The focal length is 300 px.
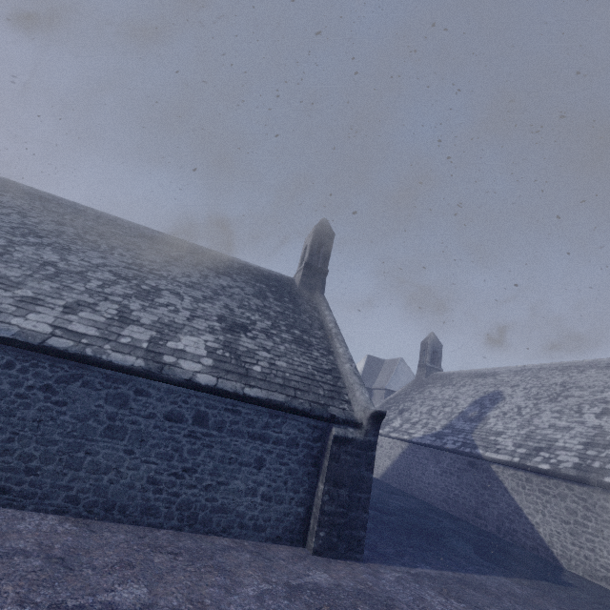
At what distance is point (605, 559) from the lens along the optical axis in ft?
30.6

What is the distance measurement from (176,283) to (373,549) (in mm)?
9670

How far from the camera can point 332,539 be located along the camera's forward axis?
6.74m

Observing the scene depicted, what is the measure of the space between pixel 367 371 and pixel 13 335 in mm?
35674

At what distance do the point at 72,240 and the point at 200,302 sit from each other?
4.91 m

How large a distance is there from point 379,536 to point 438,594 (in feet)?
9.61

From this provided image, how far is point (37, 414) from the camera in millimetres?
6012

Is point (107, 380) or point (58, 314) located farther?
point (58, 314)

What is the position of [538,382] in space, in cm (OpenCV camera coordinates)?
(1347, 449, 1762)

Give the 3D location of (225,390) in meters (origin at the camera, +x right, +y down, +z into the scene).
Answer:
(-1.84, 1.97, 7.04)

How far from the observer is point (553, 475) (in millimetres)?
11125

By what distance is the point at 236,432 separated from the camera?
278 inches

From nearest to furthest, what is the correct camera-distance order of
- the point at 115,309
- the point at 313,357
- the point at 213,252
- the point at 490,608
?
the point at 490,608
the point at 115,309
the point at 313,357
the point at 213,252

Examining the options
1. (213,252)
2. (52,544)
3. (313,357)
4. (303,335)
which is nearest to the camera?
(52,544)

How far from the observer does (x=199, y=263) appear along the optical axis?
502 inches

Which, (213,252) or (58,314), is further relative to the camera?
(213,252)

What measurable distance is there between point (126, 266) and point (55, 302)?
119 inches

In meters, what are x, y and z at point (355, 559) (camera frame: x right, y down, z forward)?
(1.14, 5.72, 6.84)

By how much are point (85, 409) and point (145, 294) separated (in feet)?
12.4

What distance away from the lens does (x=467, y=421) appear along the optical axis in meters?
17.3

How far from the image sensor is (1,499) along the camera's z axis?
5.53 metres

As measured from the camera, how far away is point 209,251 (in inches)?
574

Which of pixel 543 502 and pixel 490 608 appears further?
pixel 543 502
